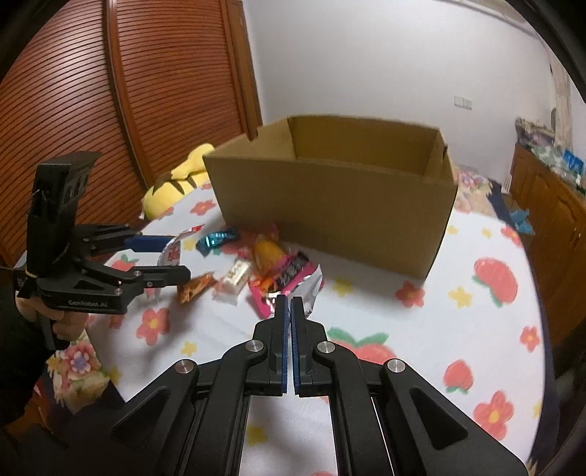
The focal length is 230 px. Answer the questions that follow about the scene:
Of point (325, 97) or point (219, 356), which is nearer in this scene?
point (219, 356)

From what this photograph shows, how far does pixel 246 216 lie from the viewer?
0.314 m

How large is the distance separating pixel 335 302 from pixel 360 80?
78.45 inches

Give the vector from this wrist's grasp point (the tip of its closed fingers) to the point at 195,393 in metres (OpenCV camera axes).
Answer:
(-0.033, 0.015, -0.069)

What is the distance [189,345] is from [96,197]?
31.14 inches

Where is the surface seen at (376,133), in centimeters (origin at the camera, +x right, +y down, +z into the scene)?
(16.1, -19.6, 34.8)

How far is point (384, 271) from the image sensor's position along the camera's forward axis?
0.794ft

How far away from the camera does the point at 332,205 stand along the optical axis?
22.3 cm

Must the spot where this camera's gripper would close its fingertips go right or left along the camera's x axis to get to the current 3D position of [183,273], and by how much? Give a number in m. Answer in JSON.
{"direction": "left", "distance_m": 0.089}

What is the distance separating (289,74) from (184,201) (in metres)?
1.946

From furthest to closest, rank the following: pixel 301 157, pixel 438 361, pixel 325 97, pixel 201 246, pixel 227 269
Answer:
pixel 325 97, pixel 301 157, pixel 201 246, pixel 227 269, pixel 438 361

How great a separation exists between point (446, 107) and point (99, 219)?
2.370 m

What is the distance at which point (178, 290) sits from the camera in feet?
0.795

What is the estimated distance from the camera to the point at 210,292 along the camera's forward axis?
10.10 inches

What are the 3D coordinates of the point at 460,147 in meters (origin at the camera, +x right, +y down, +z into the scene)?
(1.520, -0.835, 1.414)

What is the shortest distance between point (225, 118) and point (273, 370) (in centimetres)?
127.0

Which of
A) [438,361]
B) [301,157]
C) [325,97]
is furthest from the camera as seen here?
[325,97]

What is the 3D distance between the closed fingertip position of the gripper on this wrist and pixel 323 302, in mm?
106

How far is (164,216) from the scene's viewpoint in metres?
0.420

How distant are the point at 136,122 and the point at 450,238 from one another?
1.016 metres

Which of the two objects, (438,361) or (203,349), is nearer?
(438,361)

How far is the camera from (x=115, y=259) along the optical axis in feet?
1.101

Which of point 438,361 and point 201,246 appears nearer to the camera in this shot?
point 438,361

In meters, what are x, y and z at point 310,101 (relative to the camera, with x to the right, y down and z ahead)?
(0.221, -1.319, 1.804)

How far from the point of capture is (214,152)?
11.63 inches

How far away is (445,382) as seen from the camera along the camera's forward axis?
132mm

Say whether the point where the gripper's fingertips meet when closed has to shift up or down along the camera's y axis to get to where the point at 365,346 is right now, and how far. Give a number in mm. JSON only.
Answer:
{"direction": "down", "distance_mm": 58}
